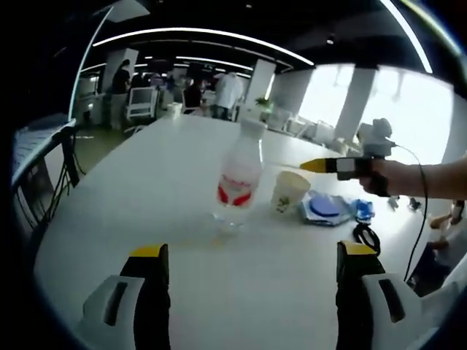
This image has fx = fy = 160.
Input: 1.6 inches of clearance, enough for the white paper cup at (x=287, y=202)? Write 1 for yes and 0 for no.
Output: 0
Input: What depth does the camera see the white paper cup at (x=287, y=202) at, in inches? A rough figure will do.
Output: Approximately 11 inches.
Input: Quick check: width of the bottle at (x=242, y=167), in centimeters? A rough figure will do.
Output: Close to 5 centimeters.
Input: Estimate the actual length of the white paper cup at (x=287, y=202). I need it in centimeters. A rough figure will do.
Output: Roughly 9 centimeters.
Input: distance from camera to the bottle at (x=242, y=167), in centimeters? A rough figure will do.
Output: Its depth is about 19 centimeters.
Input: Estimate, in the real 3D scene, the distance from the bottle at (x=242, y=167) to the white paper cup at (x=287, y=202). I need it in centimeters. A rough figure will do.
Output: roughly 15 centimeters
